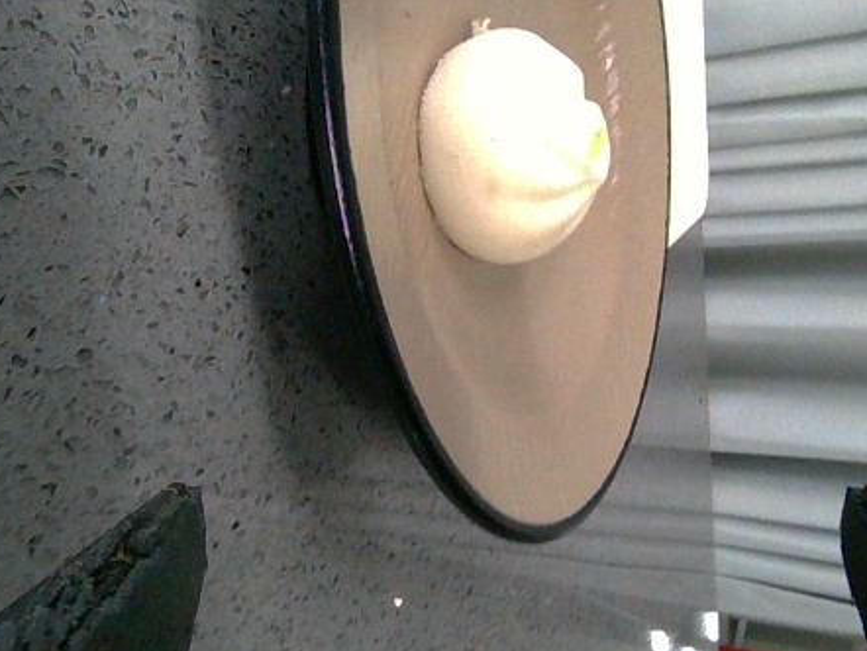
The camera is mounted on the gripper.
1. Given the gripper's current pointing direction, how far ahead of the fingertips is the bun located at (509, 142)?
Something like 96 millimetres.
